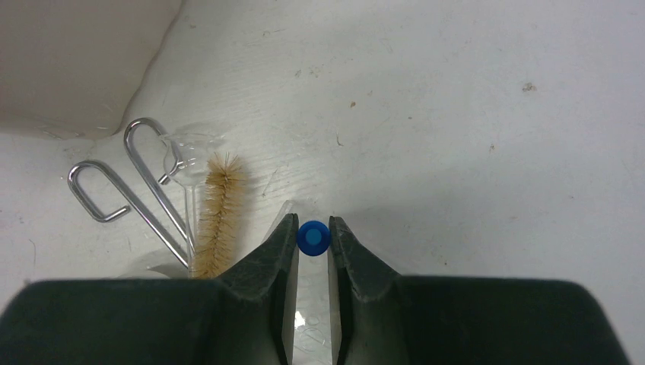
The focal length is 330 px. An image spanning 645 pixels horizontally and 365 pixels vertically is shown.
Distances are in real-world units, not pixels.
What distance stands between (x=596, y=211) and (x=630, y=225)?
26 mm

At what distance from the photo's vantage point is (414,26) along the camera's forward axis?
0.24 m

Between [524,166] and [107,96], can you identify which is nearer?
[107,96]

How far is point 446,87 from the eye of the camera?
24.2 cm

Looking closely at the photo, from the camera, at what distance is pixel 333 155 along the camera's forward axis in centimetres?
23.9

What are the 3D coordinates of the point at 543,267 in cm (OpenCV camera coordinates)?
(16.1, 6.2, 23.5)

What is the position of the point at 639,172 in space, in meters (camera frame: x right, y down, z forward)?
(0.234, -0.007, 0.239)

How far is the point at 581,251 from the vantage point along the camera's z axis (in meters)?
0.24

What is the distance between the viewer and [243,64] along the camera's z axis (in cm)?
24.2

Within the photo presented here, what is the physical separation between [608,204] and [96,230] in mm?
372

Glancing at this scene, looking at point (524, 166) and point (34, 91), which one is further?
point (524, 166)

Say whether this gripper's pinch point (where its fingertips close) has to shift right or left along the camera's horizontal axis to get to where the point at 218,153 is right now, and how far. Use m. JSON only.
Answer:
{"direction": "left", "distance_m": 0.070}

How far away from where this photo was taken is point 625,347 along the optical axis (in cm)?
23.2

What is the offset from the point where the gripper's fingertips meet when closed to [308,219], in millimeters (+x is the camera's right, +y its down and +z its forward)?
(-5, 8, 87)

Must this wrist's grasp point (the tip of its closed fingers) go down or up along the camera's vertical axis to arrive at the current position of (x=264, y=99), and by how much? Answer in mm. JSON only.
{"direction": "up", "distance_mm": 79}

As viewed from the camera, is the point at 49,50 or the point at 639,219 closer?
the point at 49,50

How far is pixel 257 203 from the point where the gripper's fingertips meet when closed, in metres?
0.10

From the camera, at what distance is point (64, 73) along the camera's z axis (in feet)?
0.53

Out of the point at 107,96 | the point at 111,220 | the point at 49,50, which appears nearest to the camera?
the point at 49,50

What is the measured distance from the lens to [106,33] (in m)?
0.18

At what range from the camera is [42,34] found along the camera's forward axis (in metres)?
0.14

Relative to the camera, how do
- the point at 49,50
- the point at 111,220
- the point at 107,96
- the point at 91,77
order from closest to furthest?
the point at 49,50 → the point at 91,77 → the point at 107,96 → the point at 111,220

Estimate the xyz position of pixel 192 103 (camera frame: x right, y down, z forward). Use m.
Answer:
(-0.094, -0.058, 0.240)

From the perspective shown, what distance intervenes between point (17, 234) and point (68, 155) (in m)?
0.07

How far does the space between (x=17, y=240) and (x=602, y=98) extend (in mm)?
440

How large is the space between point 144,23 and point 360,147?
162 mm

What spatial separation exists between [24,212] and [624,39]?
1.507 feet
